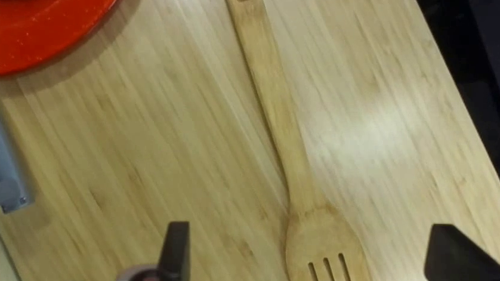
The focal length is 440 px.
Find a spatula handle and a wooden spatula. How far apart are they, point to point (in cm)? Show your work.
Spatula handle: at (284, 133), depth ≈ 32.0 cm
Wooden spatula: at (329, 276), depth ≈ 34.0 cm
Gap across the image ≈ 11.5 cm
Depth gap = 34.0 - 32.0 = 2.0 cm
Total distance = √(gap across the image² + depth gap²) = √(11.5² + 2.0²) = 11.7 cm
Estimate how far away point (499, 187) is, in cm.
33.7
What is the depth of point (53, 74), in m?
0.323
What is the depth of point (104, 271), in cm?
33.9
